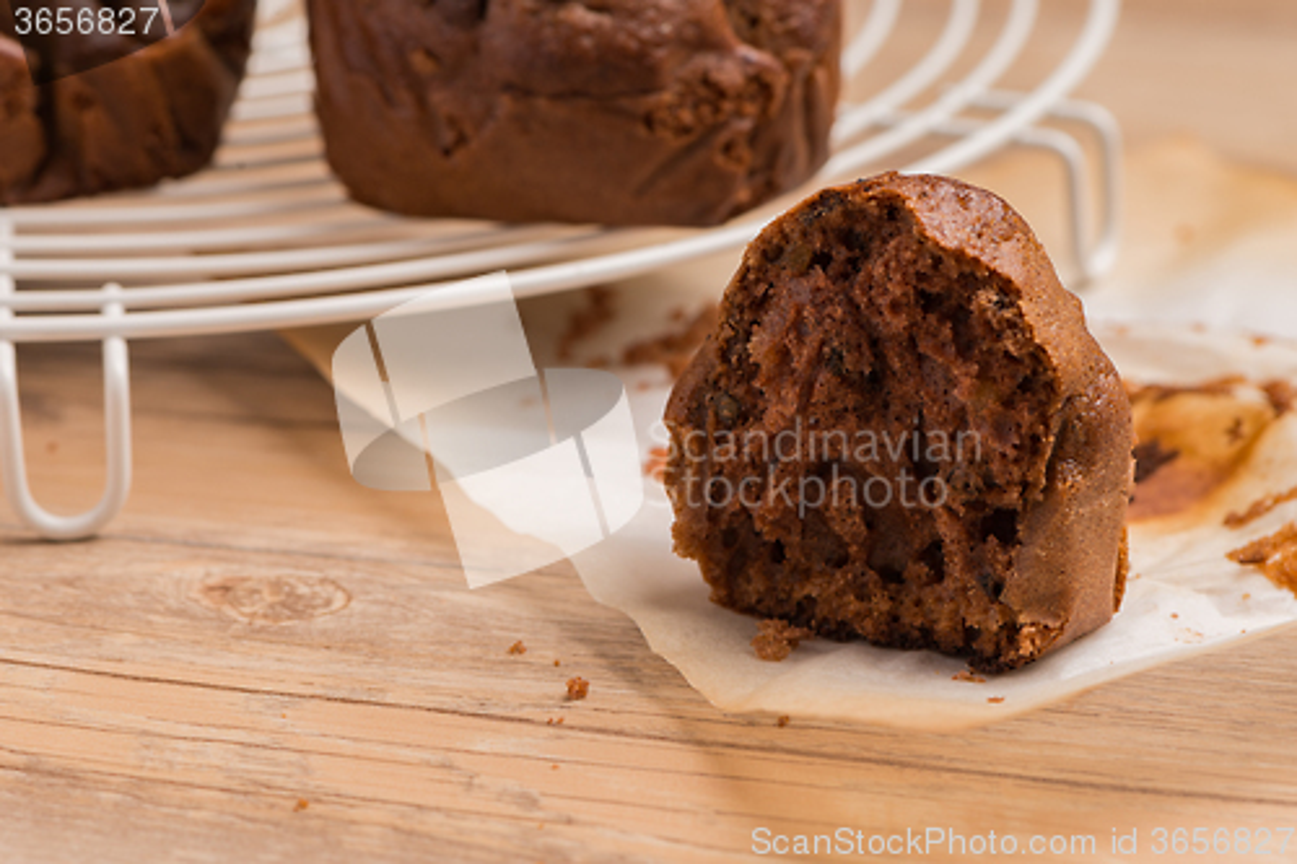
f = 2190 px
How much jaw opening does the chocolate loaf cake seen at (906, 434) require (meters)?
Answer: 0.061 m
